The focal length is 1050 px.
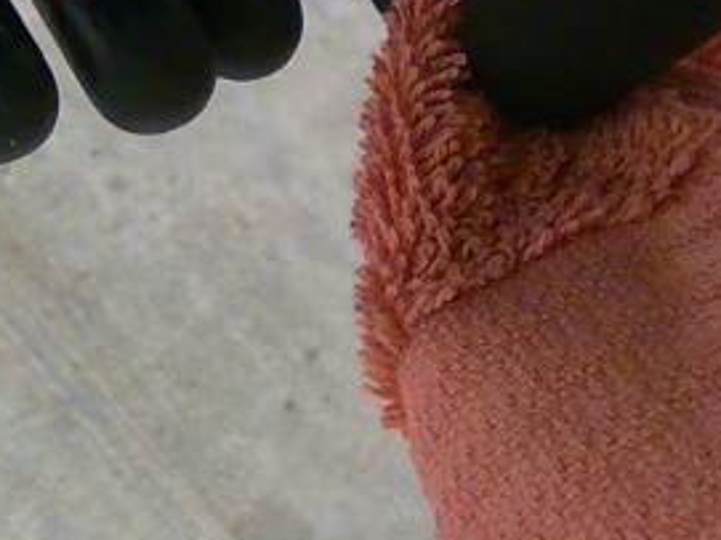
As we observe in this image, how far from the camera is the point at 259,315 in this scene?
0.761 meters

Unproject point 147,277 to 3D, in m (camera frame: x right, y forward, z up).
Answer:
(-0.151, 0.734, -0.005)

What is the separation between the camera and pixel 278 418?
0.757m

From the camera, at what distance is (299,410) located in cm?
76.4

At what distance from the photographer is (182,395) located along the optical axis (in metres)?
0.733

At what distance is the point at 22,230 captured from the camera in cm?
70.6

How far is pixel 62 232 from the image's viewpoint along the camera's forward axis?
716 mm

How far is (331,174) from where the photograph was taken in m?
0.795

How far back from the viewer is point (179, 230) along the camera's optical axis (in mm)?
748

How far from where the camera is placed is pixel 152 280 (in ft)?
2.412
